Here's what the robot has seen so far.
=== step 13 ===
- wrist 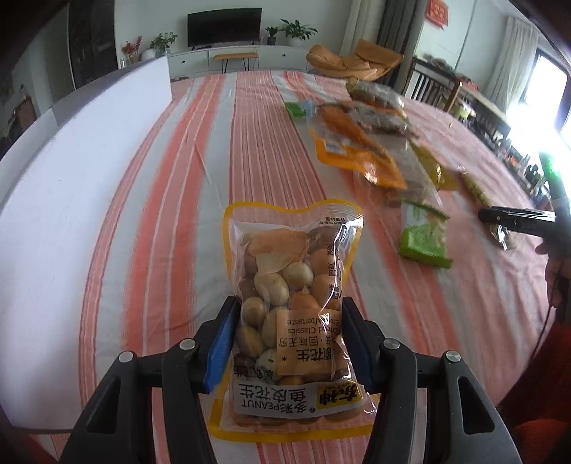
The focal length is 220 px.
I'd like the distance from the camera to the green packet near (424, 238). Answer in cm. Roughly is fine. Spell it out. Sixteen centimetres
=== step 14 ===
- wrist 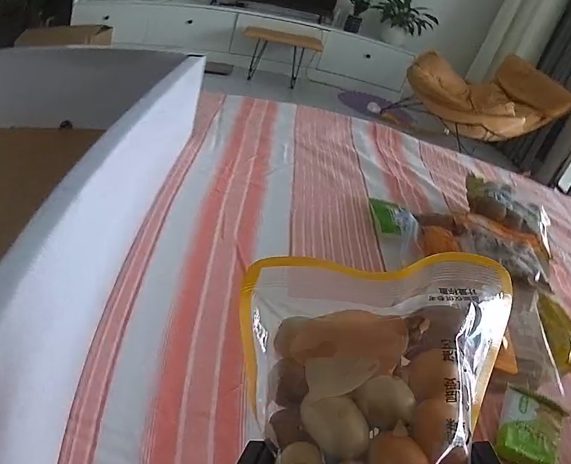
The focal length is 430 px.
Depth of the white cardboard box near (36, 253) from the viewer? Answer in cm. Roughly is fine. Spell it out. Fifteen centimetres
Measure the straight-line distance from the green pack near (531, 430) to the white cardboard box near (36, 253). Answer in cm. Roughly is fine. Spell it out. Thirty centimetres
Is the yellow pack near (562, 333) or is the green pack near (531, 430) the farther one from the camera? The yellow pack
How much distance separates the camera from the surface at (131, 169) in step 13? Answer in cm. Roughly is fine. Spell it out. Twenty centimetres
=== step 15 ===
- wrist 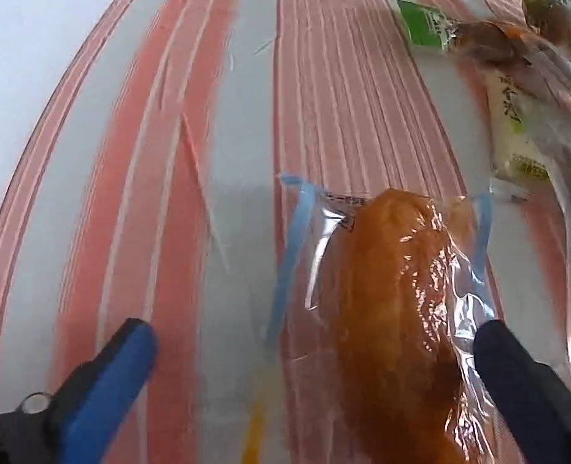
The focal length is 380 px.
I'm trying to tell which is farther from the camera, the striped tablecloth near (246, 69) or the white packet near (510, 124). The striped tablecloth
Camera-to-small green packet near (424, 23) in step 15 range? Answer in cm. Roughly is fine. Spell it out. Twenty centimetres
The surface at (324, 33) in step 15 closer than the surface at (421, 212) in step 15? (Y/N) N
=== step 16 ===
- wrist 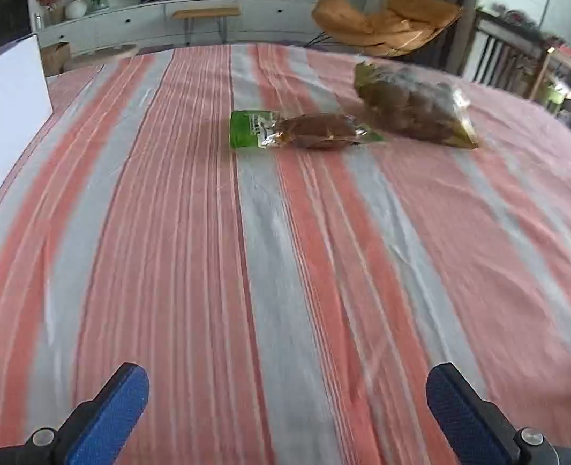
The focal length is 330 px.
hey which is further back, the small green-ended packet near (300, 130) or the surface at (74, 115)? The surface at (74, 115)
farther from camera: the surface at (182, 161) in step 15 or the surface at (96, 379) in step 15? The surface at (182, 161) in step 15
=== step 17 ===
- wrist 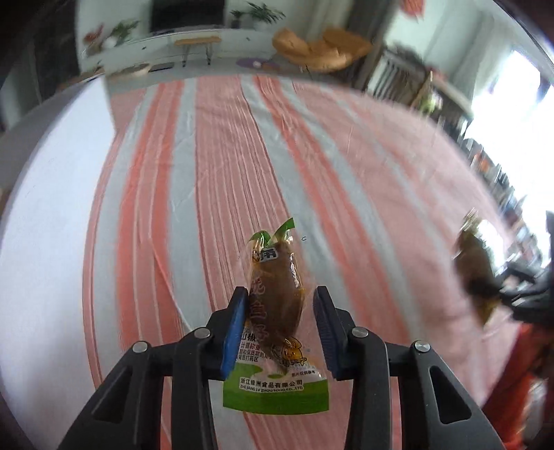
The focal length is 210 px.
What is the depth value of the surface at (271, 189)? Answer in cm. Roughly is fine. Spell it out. Twenty-two centimetres
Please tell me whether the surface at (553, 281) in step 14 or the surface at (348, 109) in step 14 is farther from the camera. The surface at (348, 109) in step 14
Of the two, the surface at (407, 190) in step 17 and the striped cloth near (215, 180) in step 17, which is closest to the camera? The striped cloth near (215, 180) in step 17
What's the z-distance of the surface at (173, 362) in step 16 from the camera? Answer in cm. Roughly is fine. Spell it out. Thirteen centimetres
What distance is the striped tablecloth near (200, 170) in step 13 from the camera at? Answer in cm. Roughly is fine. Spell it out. Twenty centimetres
